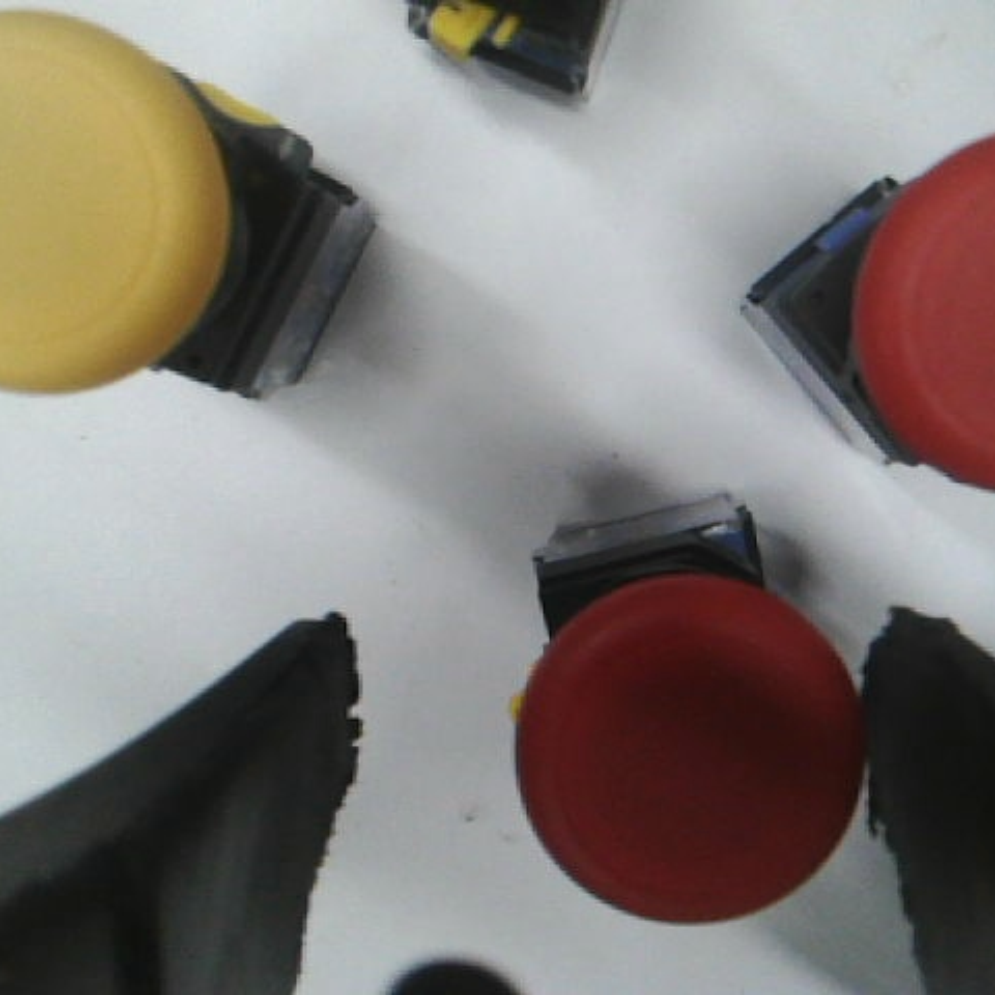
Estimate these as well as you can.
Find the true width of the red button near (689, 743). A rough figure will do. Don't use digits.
Thirty-seven millimetres

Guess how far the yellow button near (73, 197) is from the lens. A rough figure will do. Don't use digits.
One hundred one millimetres

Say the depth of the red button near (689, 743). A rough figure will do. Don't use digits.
One hundred eight millimetres

